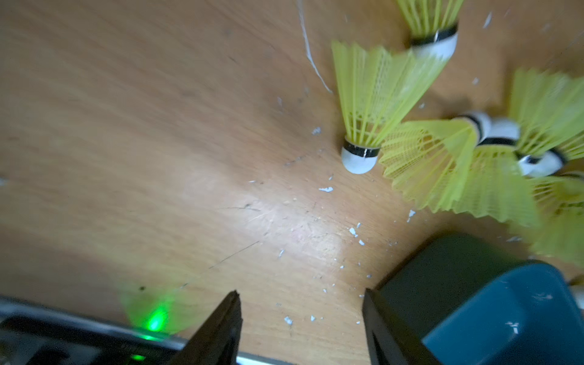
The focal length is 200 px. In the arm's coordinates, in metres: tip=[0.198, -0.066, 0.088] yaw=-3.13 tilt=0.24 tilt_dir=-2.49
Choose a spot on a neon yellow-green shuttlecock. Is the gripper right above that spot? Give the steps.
Neon yellow-green shuttlecock: at (430, 15)
Spot straight below the gripper: (276, 212)
Error right in the image ≈ 0.099 m
Error up in the image ≈ 0.131 m
Image right, in the arm's axes = (cos(yaw), sin(yaw)) = (cos(-3.13), sin(-3.13)) = (-1.000, -0.012)
Image up, in the arm's axes = (-sin(yaw), cos(yaw)) = (0.012, -1.000)
Move = error right · image right + error up · image up = 0.099 · (-1.000, -0.012) + 0.131 · (0.012, -1.000) = (-0.097, -0.132) m
New position = tip + move = (0.198, -0.066) + (-0.097, -0.132) = (0.101, -0.198) m
Length of the move = √((-0.097)² + (-0.132)²) = 0.164 m
Lined up (within 0.02 m)? 0.164 ≥ 0.02, so no
